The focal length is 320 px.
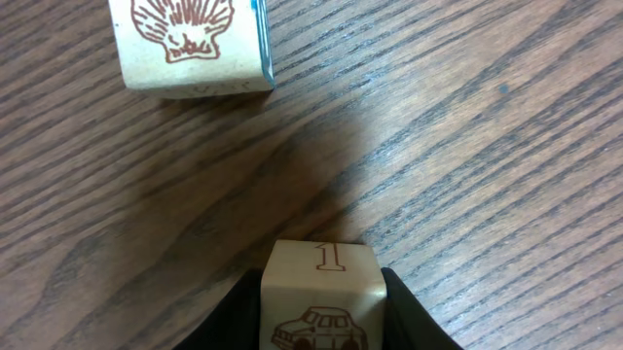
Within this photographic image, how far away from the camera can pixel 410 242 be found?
0.350ft

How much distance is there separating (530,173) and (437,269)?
0.146ft

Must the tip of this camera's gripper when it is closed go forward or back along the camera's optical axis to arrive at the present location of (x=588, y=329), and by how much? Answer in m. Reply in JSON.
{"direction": "forward", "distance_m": 0.019}

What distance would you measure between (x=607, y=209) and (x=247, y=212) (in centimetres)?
12.2

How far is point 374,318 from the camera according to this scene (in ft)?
0.25

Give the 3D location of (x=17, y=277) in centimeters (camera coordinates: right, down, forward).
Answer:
(-9.9, 3.4, 10.5)

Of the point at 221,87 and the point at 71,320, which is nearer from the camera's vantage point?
the point at 221,87

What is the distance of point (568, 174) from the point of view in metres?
0.10

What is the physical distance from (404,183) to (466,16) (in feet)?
0.18

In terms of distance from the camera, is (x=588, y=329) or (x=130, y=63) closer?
(x=130, y=63)

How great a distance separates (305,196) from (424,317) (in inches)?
2.01

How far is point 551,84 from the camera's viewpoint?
99 millimetres

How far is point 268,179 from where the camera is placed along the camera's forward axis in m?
0.10

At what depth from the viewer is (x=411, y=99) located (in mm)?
99

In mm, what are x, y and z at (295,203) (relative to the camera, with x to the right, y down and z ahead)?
(-6, 9, 103)

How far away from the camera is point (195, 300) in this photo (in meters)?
0.11

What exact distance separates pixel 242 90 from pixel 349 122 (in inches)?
1.34

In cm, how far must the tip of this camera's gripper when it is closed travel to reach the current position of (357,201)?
3.1

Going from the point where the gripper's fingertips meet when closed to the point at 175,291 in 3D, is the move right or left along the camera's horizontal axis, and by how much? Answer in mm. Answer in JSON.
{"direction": "left", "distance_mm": 46}

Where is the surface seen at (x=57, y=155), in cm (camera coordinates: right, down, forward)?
(-8.0, -0.7, 9.9)

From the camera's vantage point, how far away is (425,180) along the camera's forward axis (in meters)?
0.10

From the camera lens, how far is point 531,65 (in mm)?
98

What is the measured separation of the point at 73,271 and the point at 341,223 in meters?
0.09

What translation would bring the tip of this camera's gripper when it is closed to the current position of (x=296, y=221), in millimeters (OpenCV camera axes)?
(-4, -19, 9)

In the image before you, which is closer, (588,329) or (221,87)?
(221,87)
